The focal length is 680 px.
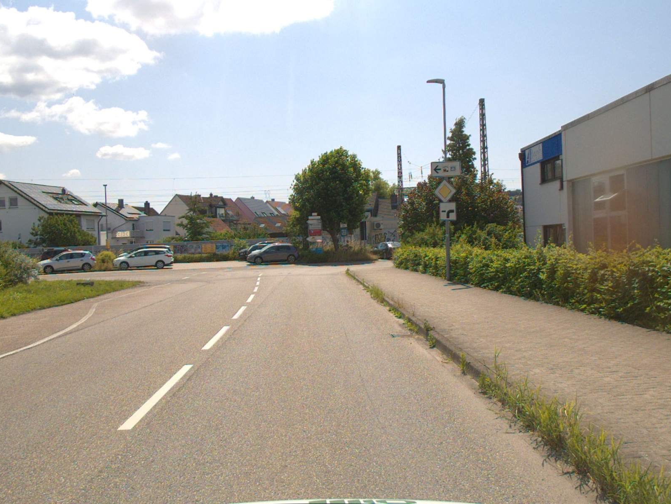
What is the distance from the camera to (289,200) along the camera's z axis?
58.0m

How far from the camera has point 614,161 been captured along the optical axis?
54.8 feet

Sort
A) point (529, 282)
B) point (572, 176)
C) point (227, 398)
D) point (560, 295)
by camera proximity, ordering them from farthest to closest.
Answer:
1. point (572, 176)
2. point (529, 282)
3. point (560, 295)
4. point (227, 398)

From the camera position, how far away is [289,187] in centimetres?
5797

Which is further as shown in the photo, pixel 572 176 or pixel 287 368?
pixel 572 176

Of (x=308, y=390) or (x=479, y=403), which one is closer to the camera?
(x=479, y=403)

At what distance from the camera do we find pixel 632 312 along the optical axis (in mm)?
10417

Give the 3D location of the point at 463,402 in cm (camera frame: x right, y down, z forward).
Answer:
(127, 142, 675)

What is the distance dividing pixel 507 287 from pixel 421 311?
12.7 feet

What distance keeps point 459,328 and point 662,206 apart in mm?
6694

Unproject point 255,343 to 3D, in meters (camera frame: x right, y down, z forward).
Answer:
(-1.28, 1.40, 10.82)

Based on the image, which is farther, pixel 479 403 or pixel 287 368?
pixel 287 368

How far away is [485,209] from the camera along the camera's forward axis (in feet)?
121

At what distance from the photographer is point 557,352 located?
8258mm

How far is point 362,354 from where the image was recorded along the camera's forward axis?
9.79m

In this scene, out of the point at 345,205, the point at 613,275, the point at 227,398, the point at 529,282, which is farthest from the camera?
the point at 345,205

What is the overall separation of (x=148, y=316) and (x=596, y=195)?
42.8ft

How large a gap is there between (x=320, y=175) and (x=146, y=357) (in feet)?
153

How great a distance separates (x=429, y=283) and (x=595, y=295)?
10447mm

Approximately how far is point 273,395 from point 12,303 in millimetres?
19794

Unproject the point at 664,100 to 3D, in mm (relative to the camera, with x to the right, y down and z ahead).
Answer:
(6871, -3009, 14193)

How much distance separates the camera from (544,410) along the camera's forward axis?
5316 mm

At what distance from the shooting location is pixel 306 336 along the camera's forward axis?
11665 millimetres
